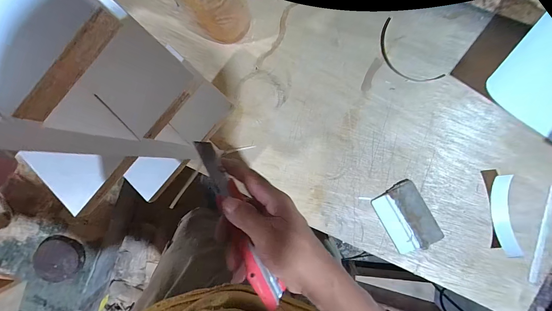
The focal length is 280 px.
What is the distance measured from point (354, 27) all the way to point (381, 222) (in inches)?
12.96

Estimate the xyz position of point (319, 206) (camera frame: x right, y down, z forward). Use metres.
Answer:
(0.075, 0.087, 0.474)

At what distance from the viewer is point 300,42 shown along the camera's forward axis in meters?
0.464

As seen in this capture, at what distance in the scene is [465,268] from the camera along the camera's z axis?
446 mm

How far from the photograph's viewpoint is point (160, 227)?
3.991 feet

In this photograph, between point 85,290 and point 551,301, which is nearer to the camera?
point 551,301

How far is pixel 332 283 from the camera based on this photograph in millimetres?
244

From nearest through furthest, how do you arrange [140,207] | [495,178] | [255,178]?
[255,178] → [495,178] → [140,207]

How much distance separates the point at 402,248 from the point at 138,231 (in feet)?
3.624

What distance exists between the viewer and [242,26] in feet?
1.409

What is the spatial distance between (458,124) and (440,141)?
1.49 inches

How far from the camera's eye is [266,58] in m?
0.474

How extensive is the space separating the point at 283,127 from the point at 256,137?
0.052m

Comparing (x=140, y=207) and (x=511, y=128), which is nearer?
(x=511, y=128)

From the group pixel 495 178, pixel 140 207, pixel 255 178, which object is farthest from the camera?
pixel 140 207

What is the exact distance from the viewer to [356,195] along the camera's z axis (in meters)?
0.467

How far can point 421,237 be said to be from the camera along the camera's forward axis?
1.481 ft

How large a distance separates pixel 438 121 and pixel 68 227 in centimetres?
111.9

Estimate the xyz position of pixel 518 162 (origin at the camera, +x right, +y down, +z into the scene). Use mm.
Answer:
(393, 11, 447)

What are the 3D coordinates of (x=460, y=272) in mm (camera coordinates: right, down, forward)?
(300, 190, 447)

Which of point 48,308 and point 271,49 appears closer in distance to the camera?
point 271,49

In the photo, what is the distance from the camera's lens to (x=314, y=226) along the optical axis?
0.475 meters

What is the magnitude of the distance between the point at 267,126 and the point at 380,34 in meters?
0.242
